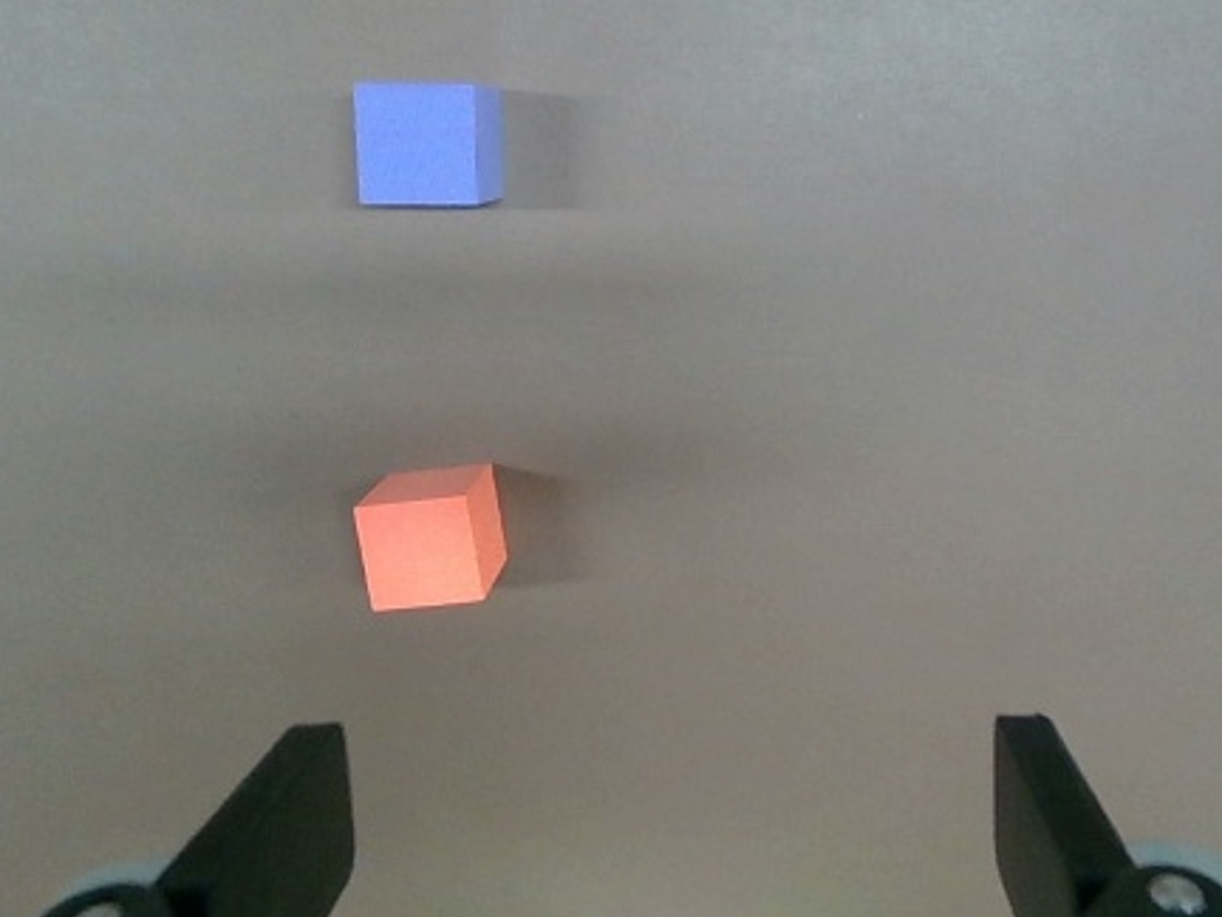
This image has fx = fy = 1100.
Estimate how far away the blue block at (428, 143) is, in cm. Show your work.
Actual span: about 6.0 cm
Edges: (428, 83), (428, 205)
Apparent span = 205 - 83 = 122 px
Depth = focal length * actual span / apparent span = 1100 * 6.0 / 122 = 54.1 cm
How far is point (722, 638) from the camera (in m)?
0.662
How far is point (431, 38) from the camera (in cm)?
59.1
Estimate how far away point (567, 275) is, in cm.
61.7
